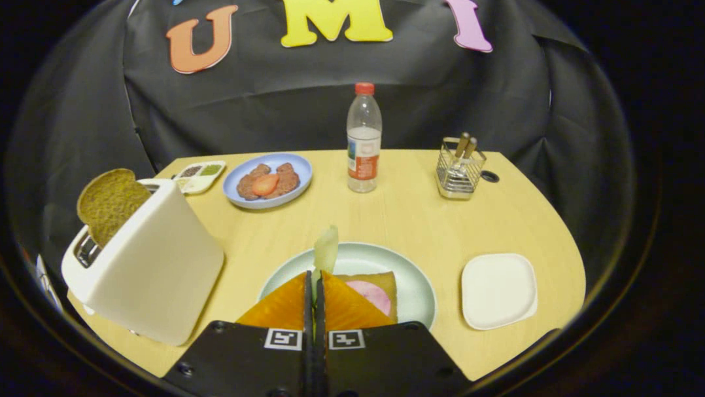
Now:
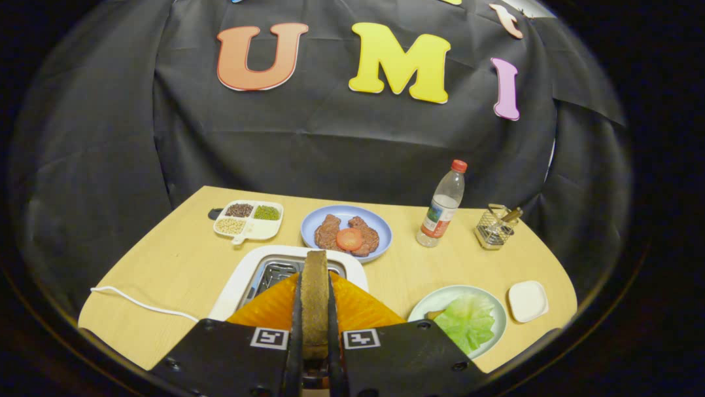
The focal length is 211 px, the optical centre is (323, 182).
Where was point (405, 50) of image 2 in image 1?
[331, 0]
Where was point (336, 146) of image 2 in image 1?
[280, 101]
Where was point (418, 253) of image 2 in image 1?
[345, 200]
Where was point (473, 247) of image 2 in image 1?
[427, 196]
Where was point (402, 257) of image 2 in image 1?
[322, 203]
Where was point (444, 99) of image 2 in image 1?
[388, 37]
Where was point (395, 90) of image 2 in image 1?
[330, 37]
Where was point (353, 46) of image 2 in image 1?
[279, 9]
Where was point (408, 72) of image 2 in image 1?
[339, 18]
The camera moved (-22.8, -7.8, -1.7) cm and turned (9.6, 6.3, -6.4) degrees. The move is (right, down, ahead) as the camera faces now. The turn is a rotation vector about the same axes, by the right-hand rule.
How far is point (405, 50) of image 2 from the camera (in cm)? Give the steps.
In image 1: (331, 0)
Lens distortion: too large to triangulate
Depth ~ 53.6 cm
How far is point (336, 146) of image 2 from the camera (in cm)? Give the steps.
In image 1: (280, 101)
Lens distortion: too large to triangulate
Depth ~ 68.2 cm
